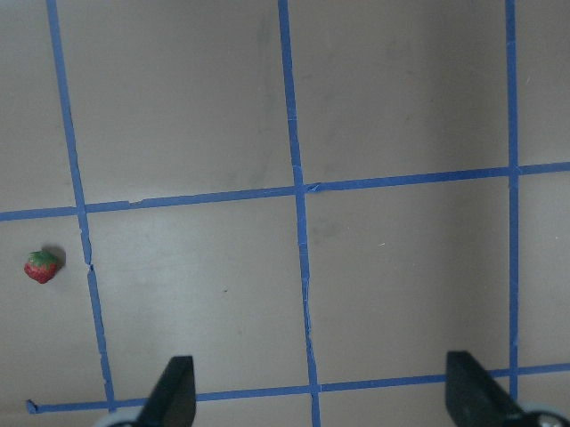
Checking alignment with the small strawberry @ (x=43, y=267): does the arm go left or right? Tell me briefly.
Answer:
left
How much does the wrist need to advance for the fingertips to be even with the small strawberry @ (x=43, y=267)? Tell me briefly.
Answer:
Looks like 0.278 m.
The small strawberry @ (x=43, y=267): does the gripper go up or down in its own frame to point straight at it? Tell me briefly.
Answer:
Move down.
